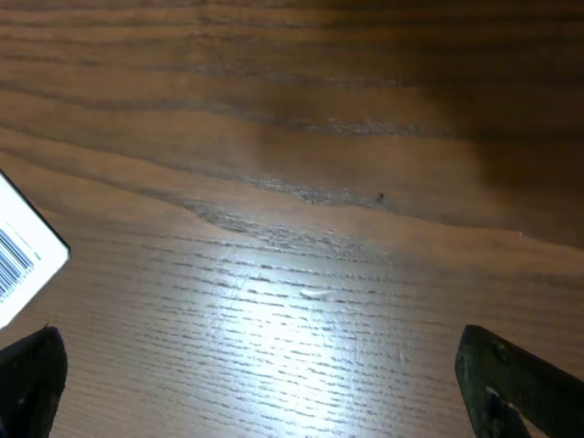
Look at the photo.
**Question:** How far in front of the end effector tip, along its axis, is the barcode?
A. 6 inches B. 4 inches C. 2 inches D. 3 inches
**Answer:** B.

**Question:** If the gripper were to line up with the barcode, would it shift left or right?
A. left B. right
**Answer:** A.

